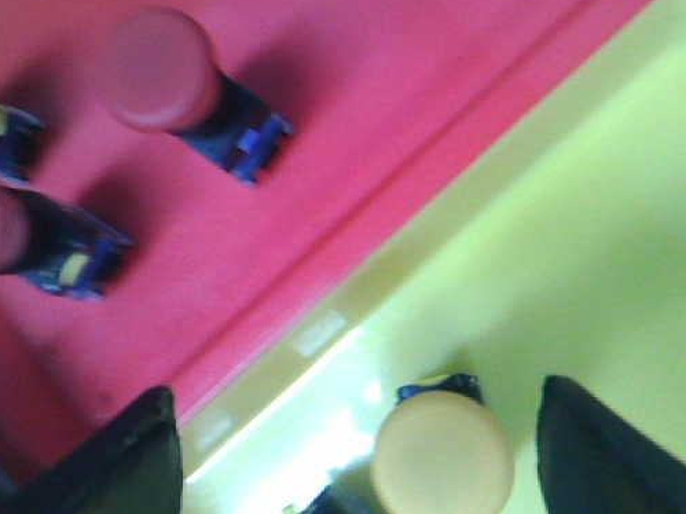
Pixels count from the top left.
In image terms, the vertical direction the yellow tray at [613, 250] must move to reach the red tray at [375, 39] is up.
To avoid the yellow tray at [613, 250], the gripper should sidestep left.
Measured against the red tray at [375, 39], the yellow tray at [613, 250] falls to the right in the image.
